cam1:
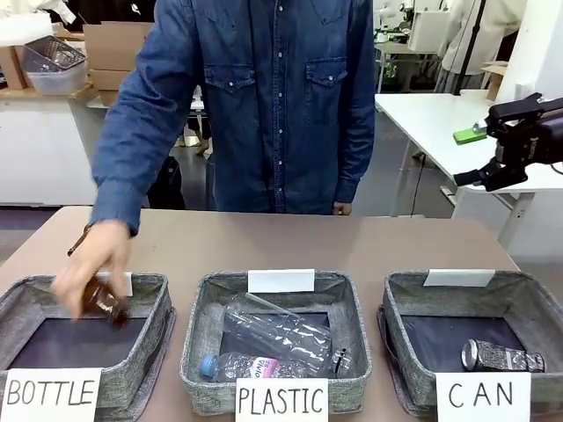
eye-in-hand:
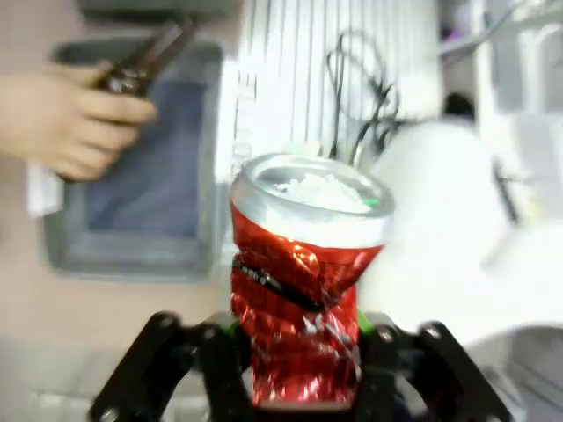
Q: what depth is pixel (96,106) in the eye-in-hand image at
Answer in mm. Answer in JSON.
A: {"value_mm": 205}
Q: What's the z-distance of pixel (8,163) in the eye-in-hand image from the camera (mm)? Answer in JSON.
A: {"value_mm": 336}
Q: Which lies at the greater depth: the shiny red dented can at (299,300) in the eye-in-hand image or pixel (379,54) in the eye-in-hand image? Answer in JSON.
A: {"value": "pixel (379,54) in the eye-in-hand image"}
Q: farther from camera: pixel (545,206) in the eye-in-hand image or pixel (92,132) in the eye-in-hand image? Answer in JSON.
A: {"value": "pixel (545,206) in the eye-in-hand image"}
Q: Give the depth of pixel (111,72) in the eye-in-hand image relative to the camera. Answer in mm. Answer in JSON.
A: {"value_mm": 225}
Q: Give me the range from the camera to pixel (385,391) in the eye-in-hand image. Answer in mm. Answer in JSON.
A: {"value_mm": 79}
